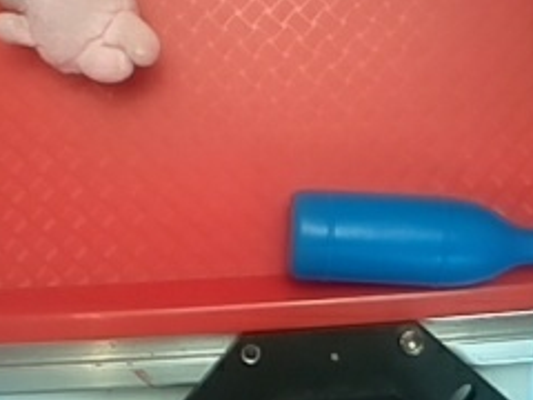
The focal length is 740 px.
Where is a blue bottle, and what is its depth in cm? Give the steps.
Pixel: (369, 238)
Endpoints: (437, 285), (442, 199)
Size in the image = √((442 − 437)² + (285 − 199)²) = 86 px
True size ≈ 3.1 cm
Distance = focal length × true size ÷ size in the image = 740 × 3.1 ÷ 86 = 26.7 cm
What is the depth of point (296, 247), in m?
0.264
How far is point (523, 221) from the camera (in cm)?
28.6
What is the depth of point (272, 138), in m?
0.285
